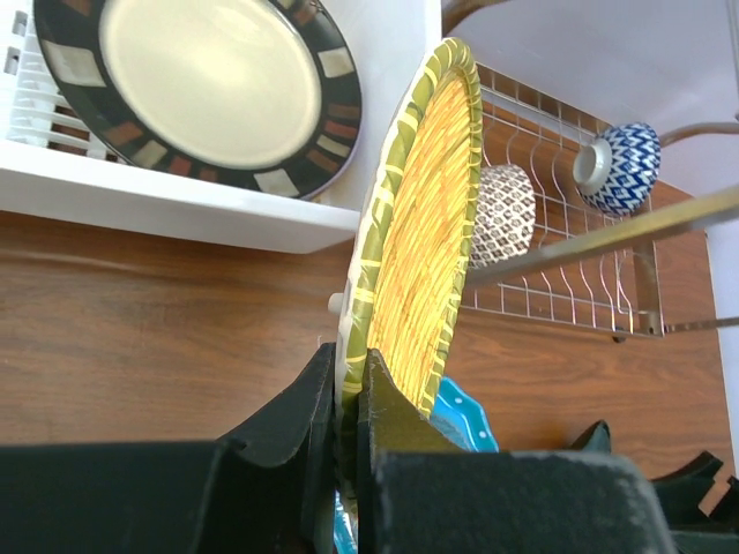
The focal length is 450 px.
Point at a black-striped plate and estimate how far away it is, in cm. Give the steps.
Location: (234, 92)
Edge pixels: (67, 99), (360, 99)
Apparent size = 360 - 67 = 293 px
Real size ≈ 20.9 cm
Distance from the camera = focal length * real size / apparent size = 450 * 20.9 / 293 = 32.1 cm
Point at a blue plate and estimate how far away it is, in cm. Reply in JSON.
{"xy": [457, 404], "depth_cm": 46.1}
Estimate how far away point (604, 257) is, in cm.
63.1
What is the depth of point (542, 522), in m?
0.03
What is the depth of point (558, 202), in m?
0.60
